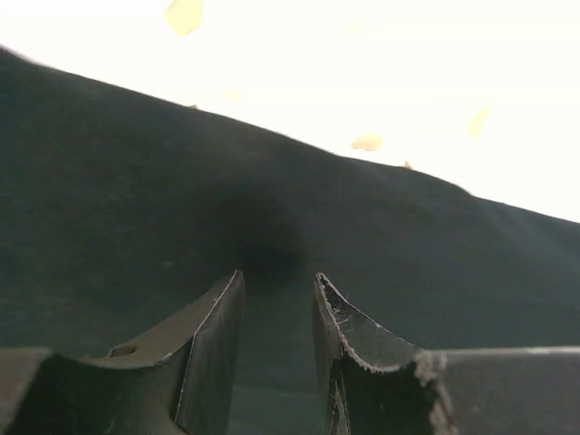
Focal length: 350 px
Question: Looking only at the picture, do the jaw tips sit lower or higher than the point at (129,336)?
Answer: higher

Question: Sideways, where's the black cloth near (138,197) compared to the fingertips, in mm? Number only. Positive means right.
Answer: -58

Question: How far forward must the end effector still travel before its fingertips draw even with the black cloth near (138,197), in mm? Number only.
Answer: 26

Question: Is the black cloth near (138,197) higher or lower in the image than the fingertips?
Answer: higher

